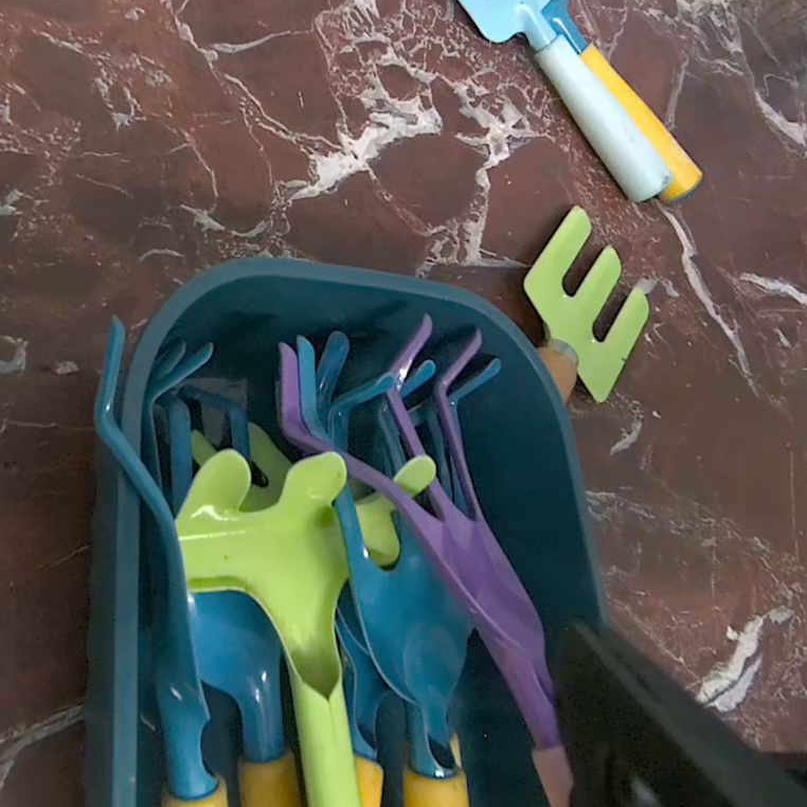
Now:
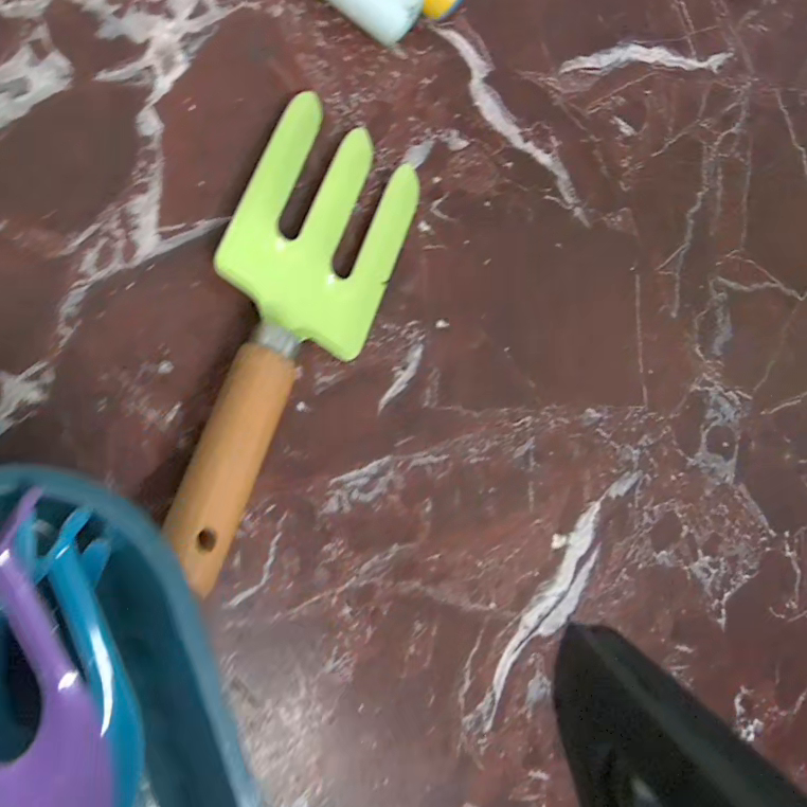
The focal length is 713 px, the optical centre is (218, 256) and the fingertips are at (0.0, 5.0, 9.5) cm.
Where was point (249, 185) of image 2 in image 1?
[544, 249]
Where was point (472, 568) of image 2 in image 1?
[668, 619]
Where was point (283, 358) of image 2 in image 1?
[569, 365]
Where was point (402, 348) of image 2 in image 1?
[628, 417]
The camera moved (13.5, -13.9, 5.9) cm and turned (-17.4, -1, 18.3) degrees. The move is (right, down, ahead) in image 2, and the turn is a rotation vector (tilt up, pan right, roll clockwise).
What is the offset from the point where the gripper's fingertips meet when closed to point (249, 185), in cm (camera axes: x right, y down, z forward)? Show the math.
Same point in image 1: (544, 249)
Lens distortion: small
Corrected for the turn = (544, 249) rotated by (17.4, 1, -18.3) degrees = (528, -89)
Disparity in x = 528 − 249 = 279 px
Pixels from centre = 528 − 218 = 310 px
Depth = (focal length × move right − pixels from centre × move ahead) / disparity = (713 × 13.5 − 310 × 5.9) / 279 = (9625.5 − 1829) / 279 = 7796.5 / 279 = 27.9 cm
Right of the camera ≈ 1.2 cm
Down from the camera ≈ -2.6 cm
From the fingertips = (right, down, depth) − fingertips = (1.2, -2.6, 27.9) − (0.0, 5.0, 9.5) = (1.2, -7.6, 18.4) cm
Would closing now pinch that exact spot? no
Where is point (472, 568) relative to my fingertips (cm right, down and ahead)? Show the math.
Same point in image 1: (668, 619)
Lens distortion: small
Corrected for the turn = (668, 619) rotated by (17.4, 1, -18.3) degrees = (706, 236)
Disparity in y = 236 − 568 = -332 px
Pixels from centre = 236 − 256 = -20 px
Depth = (focal length × move down − pixels from centre × move ahead) / disparity = (713 × (-13.9) − (-20) × 5.9) / (-332) = (-9910.7 − (-118)) / (-332) = -9792.7 / (-332) = 29.5 cm
Right of the camera ≈ 10.5 cm
Down from the camera ≈ 12.1 cm
From the fingertips = (right, down, depth) − fingertips = (10.5, 12.1, 29.5) − (0.0, 5.0, 9.5) = (10.5, 7.1, 20.0) cm
Would closing now pinch that exact spot? no
